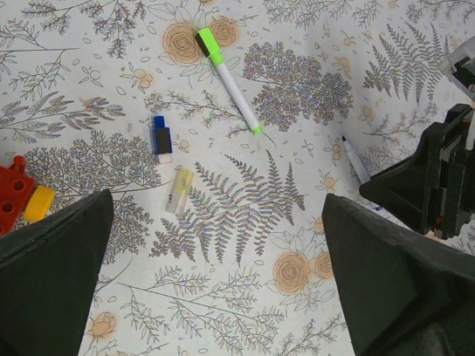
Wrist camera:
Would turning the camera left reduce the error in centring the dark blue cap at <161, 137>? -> yes
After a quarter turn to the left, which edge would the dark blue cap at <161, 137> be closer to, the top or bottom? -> bottom
